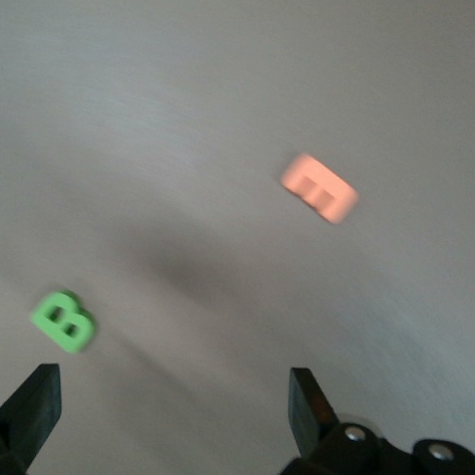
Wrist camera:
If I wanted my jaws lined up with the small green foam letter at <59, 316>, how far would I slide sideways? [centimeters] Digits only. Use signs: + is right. -6.8
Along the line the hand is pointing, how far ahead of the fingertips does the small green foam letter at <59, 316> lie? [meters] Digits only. 0.053
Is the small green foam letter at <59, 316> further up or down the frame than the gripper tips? up
